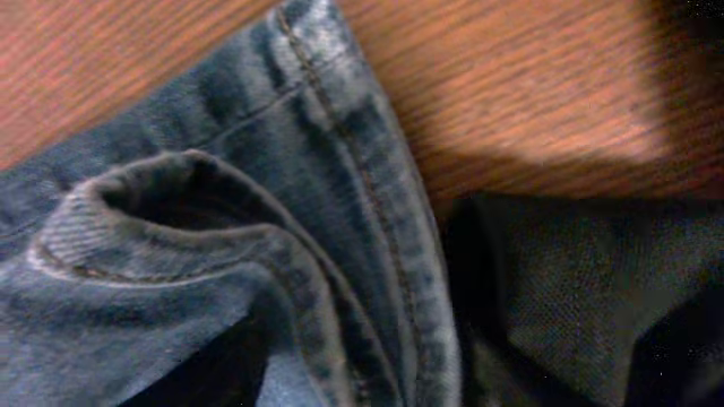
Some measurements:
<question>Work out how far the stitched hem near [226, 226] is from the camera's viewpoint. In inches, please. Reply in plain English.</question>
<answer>Along the camera's viewing axis, the stitched hem near [226, 226] is 3.9 in out.</answer>
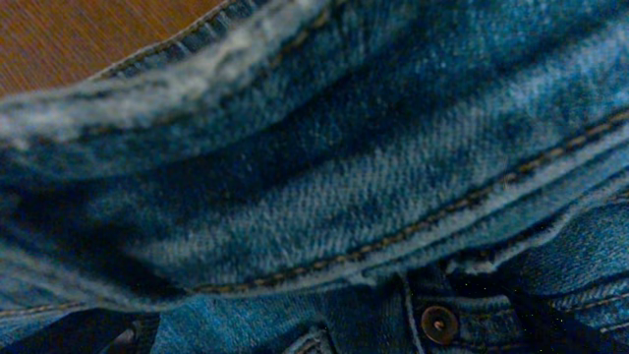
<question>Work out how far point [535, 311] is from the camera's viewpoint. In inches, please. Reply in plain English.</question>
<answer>Along the camera's viewing axis, point [535, 311] is 2.7 in out.</answer>
